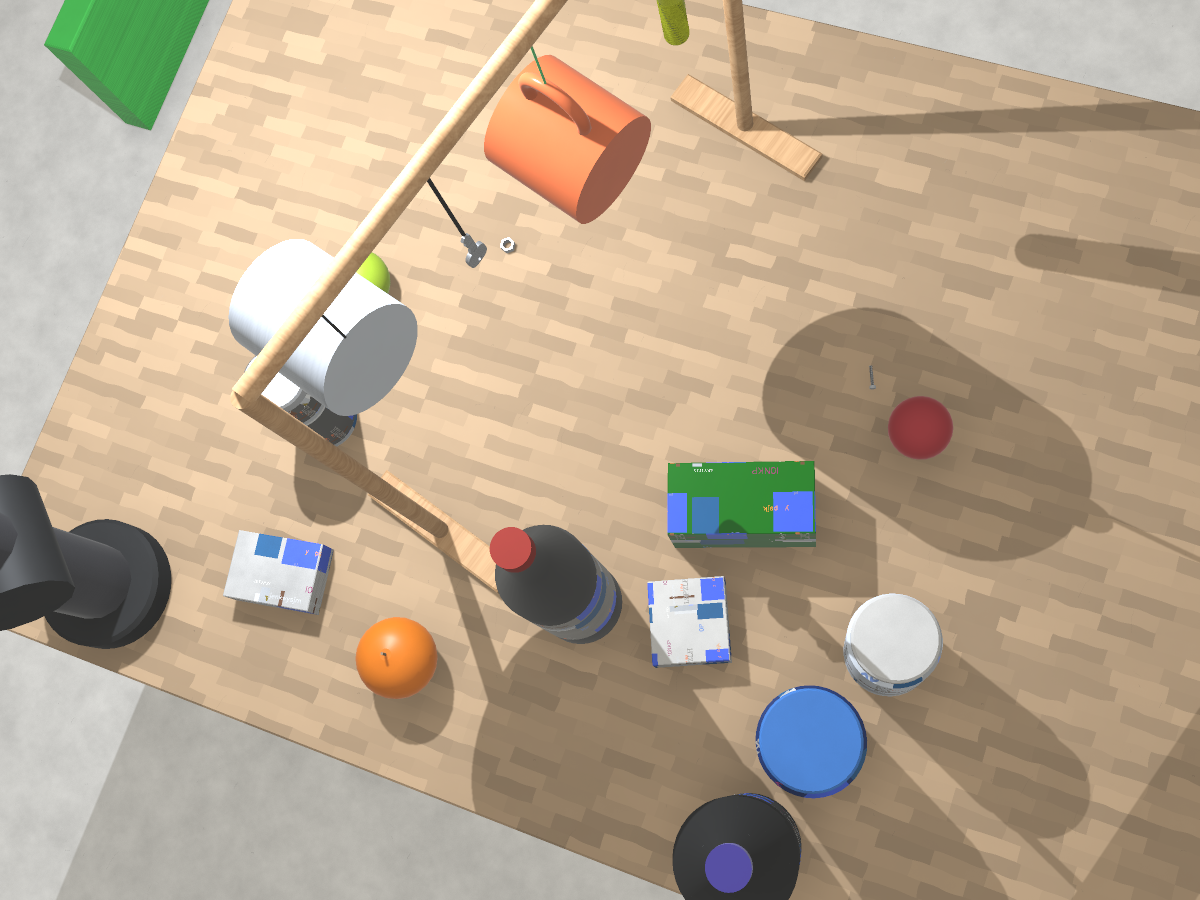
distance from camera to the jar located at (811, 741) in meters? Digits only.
1.040
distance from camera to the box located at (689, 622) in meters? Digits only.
1.183
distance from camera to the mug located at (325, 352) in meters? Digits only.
0.886
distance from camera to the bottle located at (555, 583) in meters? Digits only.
1.011
